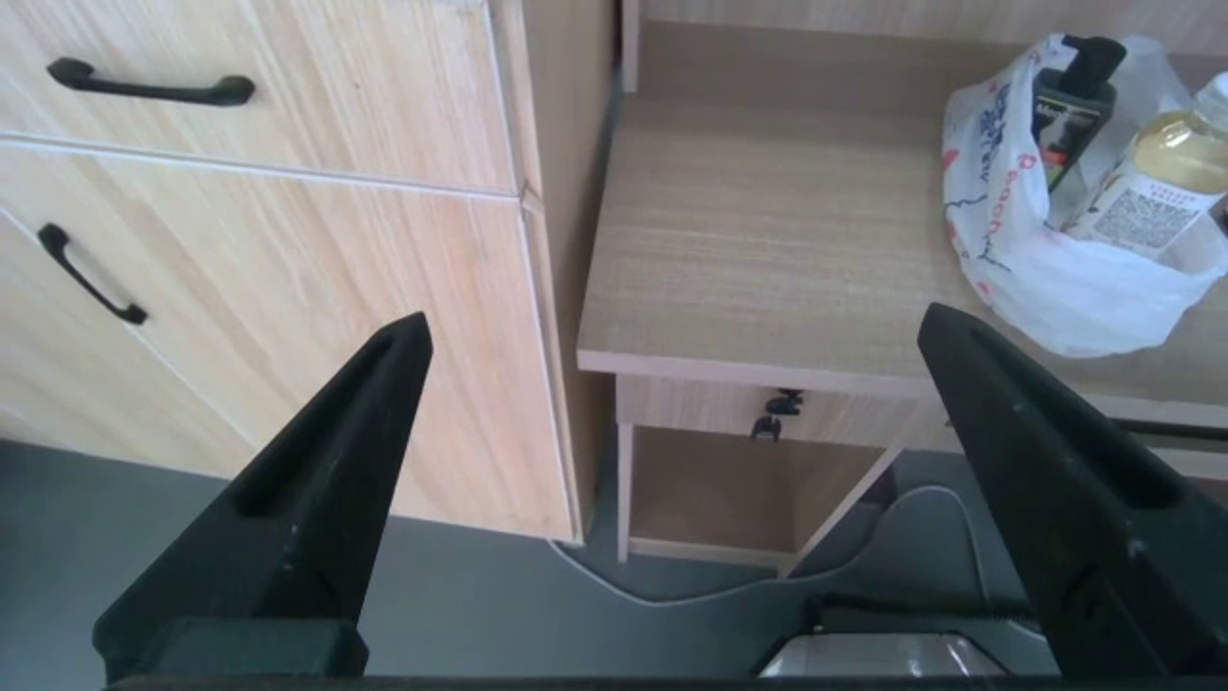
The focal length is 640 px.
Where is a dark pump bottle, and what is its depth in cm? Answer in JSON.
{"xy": [1071, 95], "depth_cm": 51.9}
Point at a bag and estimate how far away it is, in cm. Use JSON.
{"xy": [1098, 300], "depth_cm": 44.0}
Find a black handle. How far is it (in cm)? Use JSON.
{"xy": [233, 93], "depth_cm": 37.7}
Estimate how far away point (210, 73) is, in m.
0.38
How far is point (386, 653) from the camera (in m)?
1.05
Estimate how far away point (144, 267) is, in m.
0.57
